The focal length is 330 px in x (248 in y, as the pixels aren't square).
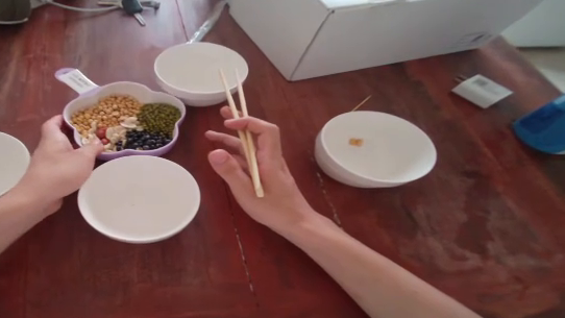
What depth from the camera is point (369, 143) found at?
410mm

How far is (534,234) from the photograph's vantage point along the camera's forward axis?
1.578 feet

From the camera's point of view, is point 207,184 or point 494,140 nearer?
point 207,184

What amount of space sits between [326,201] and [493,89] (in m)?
0.335

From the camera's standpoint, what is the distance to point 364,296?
32.6 centimetres

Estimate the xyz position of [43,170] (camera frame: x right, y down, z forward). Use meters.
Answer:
(-0.200, 0.009, 0.238)

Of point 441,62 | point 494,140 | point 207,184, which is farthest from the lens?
point 441,62

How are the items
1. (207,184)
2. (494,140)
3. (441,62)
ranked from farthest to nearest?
(441,62), (494,140), (207,184)

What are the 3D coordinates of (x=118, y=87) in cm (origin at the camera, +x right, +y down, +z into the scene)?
(-21.0, -13.0, 41.1)

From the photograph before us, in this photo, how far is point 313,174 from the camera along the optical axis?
44.1cm

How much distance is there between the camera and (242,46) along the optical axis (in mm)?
569

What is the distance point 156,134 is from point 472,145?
40.8 cm

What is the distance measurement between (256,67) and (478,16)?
0.291 metres

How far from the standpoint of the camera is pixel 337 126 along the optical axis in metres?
0.413

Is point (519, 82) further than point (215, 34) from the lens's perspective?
Yes

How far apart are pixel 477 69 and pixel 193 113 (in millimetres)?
454

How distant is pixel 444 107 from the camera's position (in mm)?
583

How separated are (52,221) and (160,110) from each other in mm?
221

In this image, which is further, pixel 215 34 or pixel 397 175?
pixel 215 34

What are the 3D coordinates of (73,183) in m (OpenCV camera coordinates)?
(-0.180, 0.026, 0.255)

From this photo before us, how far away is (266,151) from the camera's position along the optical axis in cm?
32.7

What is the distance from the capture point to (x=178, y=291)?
0.297m

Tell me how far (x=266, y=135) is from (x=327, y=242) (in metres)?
0.142
